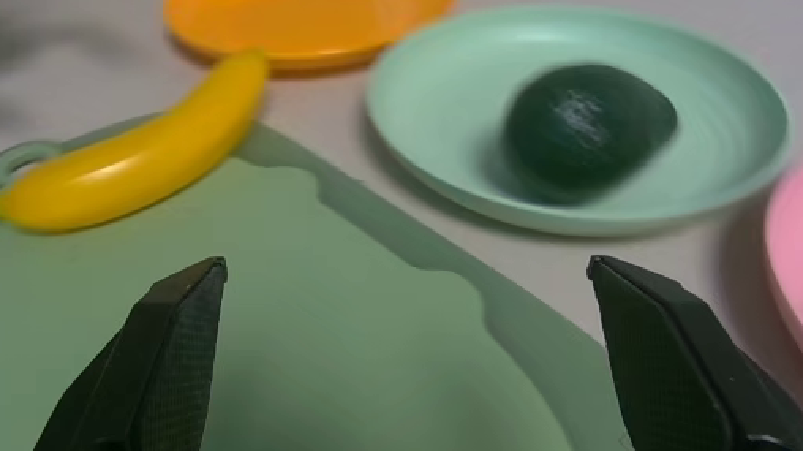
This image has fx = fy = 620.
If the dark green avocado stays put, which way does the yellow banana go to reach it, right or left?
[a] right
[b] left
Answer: [a] right
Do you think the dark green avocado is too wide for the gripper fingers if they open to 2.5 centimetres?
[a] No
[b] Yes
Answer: [b] Yes
